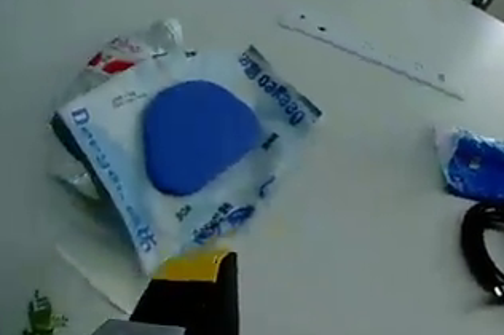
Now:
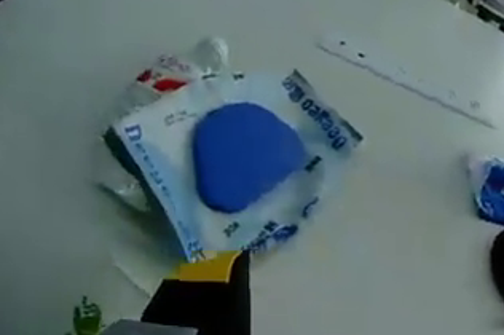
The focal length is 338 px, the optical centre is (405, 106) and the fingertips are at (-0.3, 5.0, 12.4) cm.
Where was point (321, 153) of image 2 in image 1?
[278, 130]
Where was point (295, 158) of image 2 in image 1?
[252, 136]
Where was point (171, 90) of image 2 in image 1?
[119, 71]
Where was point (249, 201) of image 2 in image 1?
[203, 183]
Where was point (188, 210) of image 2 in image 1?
[137, 195]
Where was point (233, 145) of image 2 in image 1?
[185, 125]
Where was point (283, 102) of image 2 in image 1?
[238, 79]
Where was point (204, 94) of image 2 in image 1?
[155, 74]
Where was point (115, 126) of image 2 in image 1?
[61, 111]
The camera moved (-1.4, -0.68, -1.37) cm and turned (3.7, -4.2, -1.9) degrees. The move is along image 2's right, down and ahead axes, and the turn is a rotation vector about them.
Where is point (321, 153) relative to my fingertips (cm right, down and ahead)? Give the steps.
Match in image 1: (278, 130)
Lens distortion: too large to triangulate
Depth by eye ≈ 29.4 cm
Right of the camera ≈ -7.5 cm
Down from the camera ≈ 4.2 cm
From the fingertips = (right, down, depth) − fingertips = (-7.5, 4.2, 29.4) − (-0.3, 5.0, 12.4) = (-7.2, -0.8, 17.0) cm
Would closing now pinch that exact spot? no
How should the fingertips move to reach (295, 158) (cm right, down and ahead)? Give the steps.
Match in image 1: (252, 136)
Lens distortion: too large to triangulate
Depth by eye ≈ 26.7 cm
Right of the camera ≈ -9.0 cm
Down from the camera ≈ 4.3 cm
From the fingertips = (right, down, depth) − fingertips = (-9.0, 4.3, 26.7) − (-0.3, 5.0, 12.4) = (-8.7, -0.7, 14.3) cm
Would closing now pinch that exact spot? no
